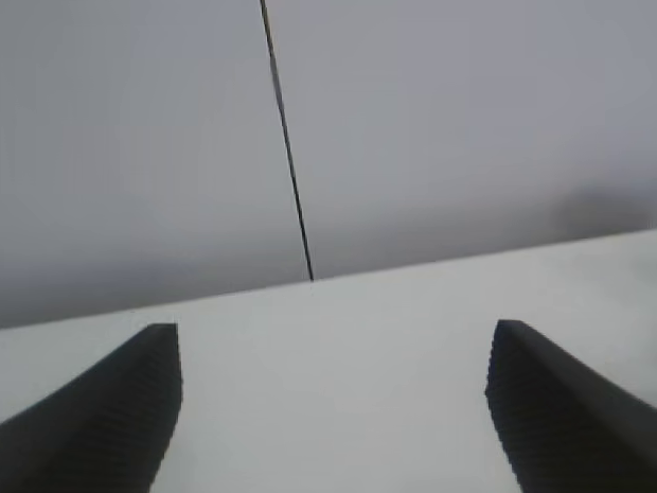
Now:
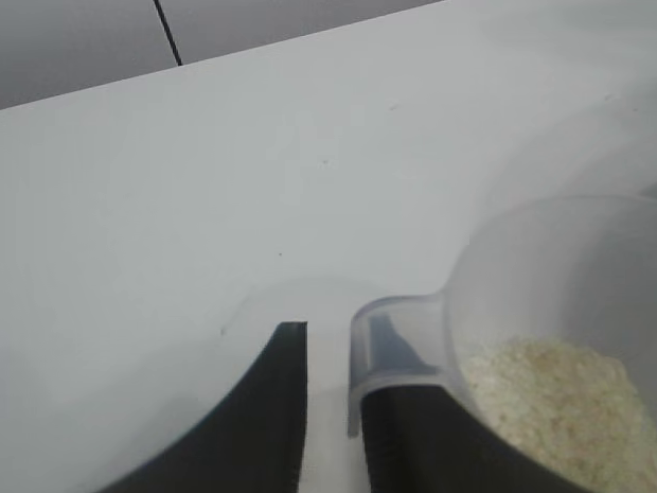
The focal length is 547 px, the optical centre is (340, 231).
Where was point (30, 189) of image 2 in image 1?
[201, 353]
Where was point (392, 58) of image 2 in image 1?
[462, 273]
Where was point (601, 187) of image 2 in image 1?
hidden
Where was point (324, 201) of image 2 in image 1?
[408, 388]
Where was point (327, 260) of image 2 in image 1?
[410, 434]
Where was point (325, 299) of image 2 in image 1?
[408, 465]
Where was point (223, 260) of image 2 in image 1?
[336, 425]
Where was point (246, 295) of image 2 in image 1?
[352, 454]
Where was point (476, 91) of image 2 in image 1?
[524, 309]
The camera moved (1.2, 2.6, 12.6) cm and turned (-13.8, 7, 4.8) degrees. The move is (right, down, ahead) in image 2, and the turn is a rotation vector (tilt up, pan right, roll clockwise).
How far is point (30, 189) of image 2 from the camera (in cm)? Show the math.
Match in image 1: (201, 353)
Lens distortion: small
Without the rotation = (201, 353) rotated by (13.8, -7, -4.8) degrees = (137, 235)
Disparity in x = 137 - 30 = 107 px
Pixels from centre = 137 - 340 = -203 px
Depth = (focal length · move right - pixels from centre · move ahead) / disparity = (547 · 1.2 - (-203) · 12.6) / 107 = (656.4 - (-2557.8)) / 107 = 3214.2 / 107 = 30.0 cm
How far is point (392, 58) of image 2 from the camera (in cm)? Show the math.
Match in image 1: (462, 273)
Lens distortion: small
Without the rotation = (462, 273) rotated by (13.8, -7, -4.8) degrees = (392, 133)
Disparity in y = 133 - 58 = 75 px
Pixels from centre = 133 - 231 = -98 px
Depth = (focal length · move down - pixels from centre · move ahead) / disparity = (547 · 2.6 - (-98) · 12.6) / 75 = (1422.2 - (-1234.8)) / 75 = 2657 / 75 = 35.4 cm
